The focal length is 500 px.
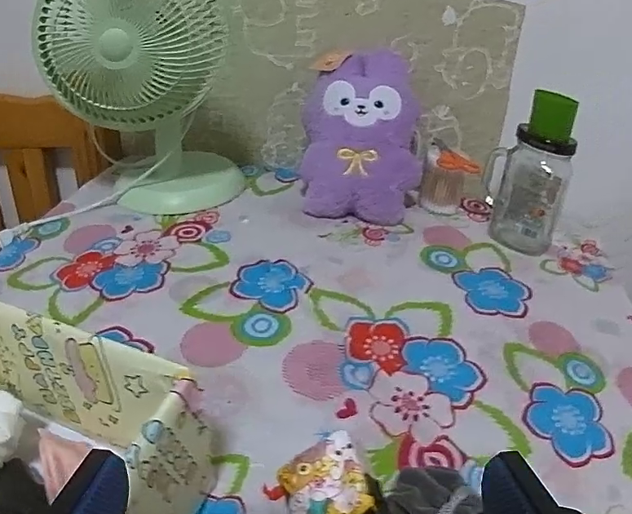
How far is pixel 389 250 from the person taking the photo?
0.53 meters

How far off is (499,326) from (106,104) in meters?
0.45

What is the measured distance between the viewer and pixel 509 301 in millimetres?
466

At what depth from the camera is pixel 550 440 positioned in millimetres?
320

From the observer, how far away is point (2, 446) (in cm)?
22.9

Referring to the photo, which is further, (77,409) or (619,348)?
(619,348)

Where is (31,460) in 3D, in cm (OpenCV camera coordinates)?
(-17.2, 11.7, 24.8)

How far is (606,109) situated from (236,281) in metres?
0.54

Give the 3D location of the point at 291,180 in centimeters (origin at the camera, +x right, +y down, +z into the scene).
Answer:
(-3.3, -10.4, 67.8)

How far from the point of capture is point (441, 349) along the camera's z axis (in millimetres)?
399

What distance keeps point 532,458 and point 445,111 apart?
474 millimetres

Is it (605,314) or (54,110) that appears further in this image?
(54,110)

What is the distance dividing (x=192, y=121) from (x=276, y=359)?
0.46 meters

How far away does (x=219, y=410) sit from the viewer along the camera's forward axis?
0.33m

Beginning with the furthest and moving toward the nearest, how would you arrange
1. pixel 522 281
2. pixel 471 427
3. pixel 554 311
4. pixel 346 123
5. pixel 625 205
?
pixel 625 205
pixel 346 123
pixel 522 281
pixel 554 311
pixel 471 427

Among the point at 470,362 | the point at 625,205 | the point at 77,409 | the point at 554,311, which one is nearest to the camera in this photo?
the point at 77,409

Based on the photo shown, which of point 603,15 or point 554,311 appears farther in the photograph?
point 603,15

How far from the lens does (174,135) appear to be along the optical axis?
0.59m

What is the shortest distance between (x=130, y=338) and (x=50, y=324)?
0.14 metres

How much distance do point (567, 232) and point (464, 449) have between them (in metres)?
0.43

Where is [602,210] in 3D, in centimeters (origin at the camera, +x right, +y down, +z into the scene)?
(41.7, -7.9, 65.0)

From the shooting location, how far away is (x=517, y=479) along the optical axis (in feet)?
0.31

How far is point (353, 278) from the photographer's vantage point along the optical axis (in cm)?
48.2
